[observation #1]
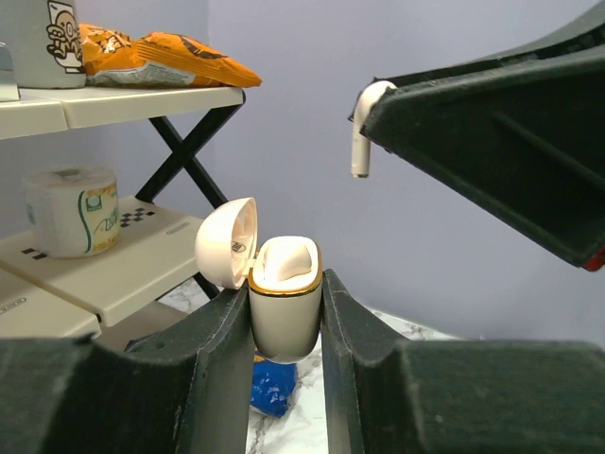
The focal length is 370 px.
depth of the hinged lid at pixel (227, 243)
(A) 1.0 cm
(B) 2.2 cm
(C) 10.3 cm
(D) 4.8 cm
(C)
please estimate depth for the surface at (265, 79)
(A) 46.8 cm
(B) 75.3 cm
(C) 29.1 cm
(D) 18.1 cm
(B)
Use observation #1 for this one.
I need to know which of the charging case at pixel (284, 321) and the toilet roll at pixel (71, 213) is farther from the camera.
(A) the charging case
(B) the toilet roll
(B)
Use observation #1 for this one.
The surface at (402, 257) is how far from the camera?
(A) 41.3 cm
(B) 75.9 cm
(B)
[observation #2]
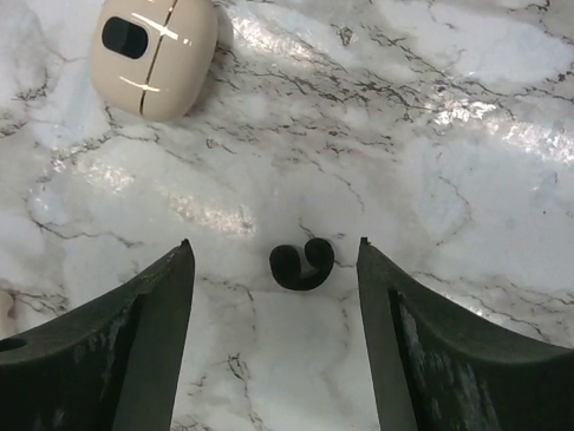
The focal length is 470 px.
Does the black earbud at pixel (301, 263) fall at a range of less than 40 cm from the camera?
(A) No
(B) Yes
(B)
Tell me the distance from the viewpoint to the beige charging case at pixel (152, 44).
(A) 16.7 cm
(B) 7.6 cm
(A)
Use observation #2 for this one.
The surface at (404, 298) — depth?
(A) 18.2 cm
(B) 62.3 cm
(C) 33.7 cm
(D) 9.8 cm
(D)
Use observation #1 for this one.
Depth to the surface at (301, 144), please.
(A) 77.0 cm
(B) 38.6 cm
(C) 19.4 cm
(A)
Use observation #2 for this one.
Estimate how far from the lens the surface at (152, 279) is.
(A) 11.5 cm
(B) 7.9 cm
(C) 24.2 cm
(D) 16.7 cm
(A)
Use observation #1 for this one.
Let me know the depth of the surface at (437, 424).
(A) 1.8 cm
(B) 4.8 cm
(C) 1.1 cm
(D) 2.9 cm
(D)
